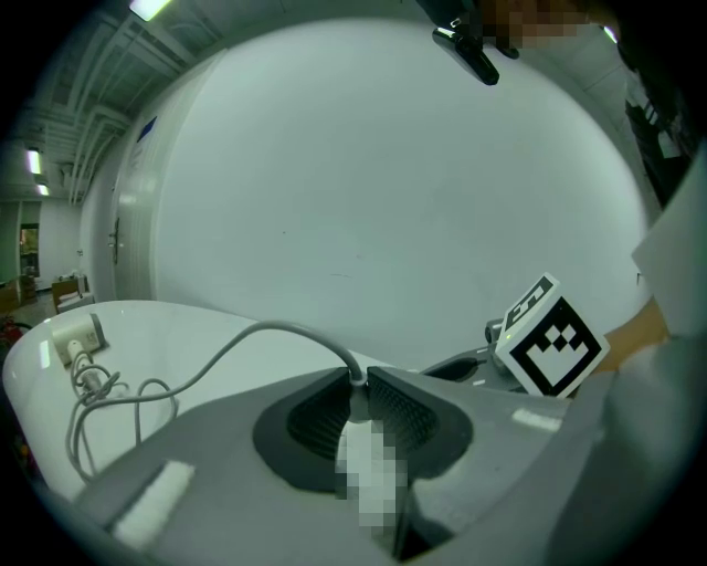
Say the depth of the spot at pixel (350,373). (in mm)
99 mm

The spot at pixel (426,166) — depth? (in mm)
334 mm

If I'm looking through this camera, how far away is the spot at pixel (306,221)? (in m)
0.377 m

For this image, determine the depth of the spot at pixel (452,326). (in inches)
15.1 in

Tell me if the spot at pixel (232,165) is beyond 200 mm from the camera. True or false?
True

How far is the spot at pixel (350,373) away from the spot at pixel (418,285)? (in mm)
321 mm

